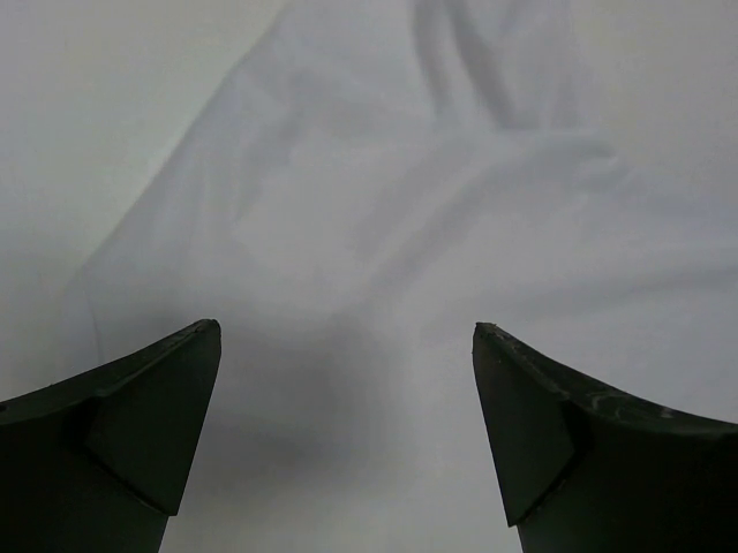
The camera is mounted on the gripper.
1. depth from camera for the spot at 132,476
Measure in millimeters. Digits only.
95
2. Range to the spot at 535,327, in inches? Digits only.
10.0
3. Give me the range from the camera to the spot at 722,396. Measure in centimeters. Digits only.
29.6
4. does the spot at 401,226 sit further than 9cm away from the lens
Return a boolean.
true
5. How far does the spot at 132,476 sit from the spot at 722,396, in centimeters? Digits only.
35.4
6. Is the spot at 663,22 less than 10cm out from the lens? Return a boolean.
false
